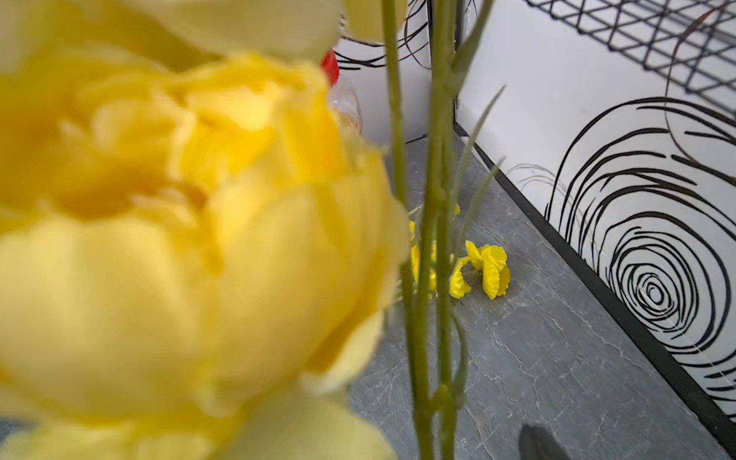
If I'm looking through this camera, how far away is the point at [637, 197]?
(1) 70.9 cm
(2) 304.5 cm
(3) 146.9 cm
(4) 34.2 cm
4
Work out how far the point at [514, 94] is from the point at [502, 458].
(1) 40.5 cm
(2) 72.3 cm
1
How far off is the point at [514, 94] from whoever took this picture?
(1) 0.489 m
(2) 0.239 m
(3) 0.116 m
1
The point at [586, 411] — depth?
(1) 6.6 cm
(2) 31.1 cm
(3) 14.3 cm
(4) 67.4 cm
2
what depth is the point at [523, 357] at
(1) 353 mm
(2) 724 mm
1
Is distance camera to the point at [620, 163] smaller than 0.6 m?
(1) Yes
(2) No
1
